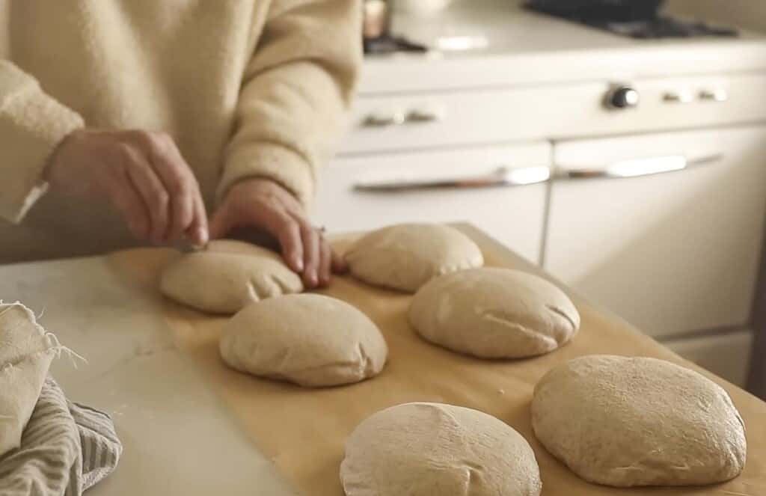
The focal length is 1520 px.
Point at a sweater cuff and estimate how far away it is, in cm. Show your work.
Position in the image: (268, 169)
Endpoints: (225, 164), (313, 175)
Size in the image = sqrt((313 - 225)^2 + (175 - 164)^2) = 89 px
Physical size ≈ 8.8 cm
Distance from the camera = focal length * physical size / size in the image = 1520 * 8.8 / 89 = 150.3 cm
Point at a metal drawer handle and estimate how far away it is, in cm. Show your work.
Position in the image: (461, 182)
Endpoints: (354, 188), (550, 175)
Size in the image = sqrt((550 - 354)^2 + (188 - 175)^2) = 196 px
Physical size ≈ 26.9 cm
Distance from the camera = focal length * physical size / size in the image = 1520 * 26.9 / 196 = 208.6 cm
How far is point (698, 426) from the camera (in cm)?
117.7
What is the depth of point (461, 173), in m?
2.082
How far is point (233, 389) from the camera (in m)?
1.267
